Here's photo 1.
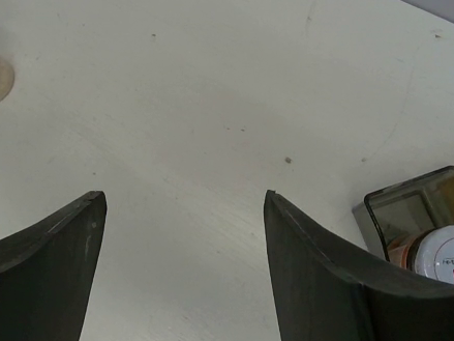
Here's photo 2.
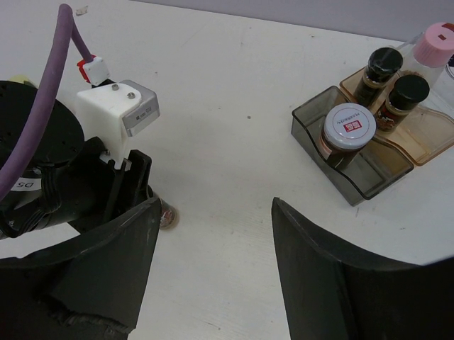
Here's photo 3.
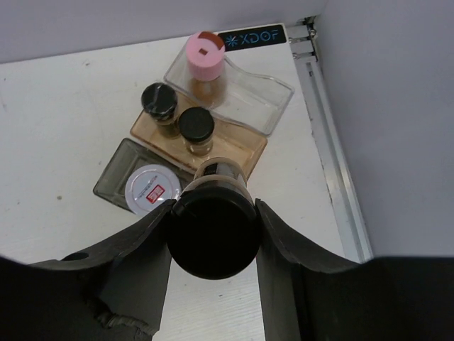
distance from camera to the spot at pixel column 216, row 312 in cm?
38.6 centimetres
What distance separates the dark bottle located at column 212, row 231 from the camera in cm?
11.9 centimetres
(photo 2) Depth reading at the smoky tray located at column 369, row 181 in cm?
42.1 centimetres
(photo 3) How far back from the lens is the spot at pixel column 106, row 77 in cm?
42.4 centimetres
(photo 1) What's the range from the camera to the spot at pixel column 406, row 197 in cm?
33.9 centimetres
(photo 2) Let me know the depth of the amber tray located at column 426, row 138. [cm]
41.6 centimetres
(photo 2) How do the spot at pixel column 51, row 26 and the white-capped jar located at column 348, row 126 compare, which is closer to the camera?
The white-capped jar located at column 348, row 126
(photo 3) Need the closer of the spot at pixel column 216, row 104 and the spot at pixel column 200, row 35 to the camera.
The spot at pixel column 200, row 35
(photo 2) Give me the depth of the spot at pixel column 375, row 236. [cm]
39.4 centimetres
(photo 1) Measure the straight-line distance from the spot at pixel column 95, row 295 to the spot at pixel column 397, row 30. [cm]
41.6 centimetres
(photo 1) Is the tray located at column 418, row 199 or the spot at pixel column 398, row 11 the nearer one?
The tray located at column 418, row 199
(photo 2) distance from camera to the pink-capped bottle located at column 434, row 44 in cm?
35.9 centimetres
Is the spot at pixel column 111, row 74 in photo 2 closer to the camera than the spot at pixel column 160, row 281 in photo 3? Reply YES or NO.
NO
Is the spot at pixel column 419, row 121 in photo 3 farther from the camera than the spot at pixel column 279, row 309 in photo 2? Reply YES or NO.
NO
